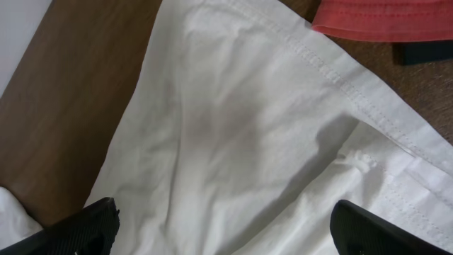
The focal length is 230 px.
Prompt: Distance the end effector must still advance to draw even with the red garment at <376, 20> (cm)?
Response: Around 7.9 cm forward.

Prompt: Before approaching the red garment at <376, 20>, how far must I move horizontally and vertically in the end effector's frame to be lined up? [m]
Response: You'd move 0.091 m right and 0.072 m up.

